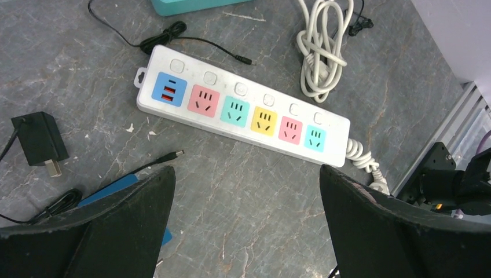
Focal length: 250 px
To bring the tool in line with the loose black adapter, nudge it left.
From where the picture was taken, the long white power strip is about 0.324m away.
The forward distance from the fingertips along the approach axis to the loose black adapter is 0.073m.
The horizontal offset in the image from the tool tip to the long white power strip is 0.005m to the left.
